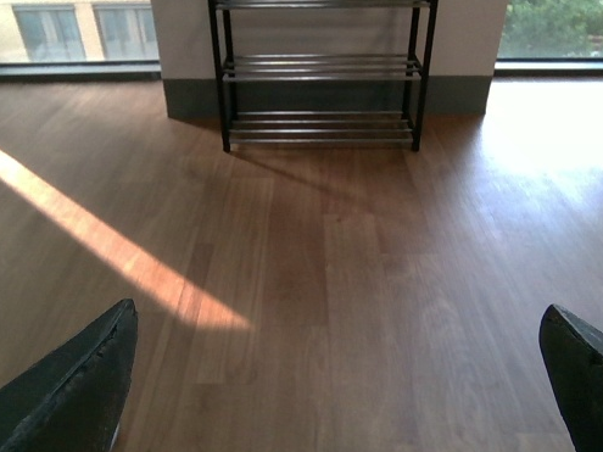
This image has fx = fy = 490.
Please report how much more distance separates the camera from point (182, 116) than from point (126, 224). 38.9 centimetres
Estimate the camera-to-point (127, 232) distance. 95.8 centimetres
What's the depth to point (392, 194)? 109.0 centimetres
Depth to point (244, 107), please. 136.3 centimetres
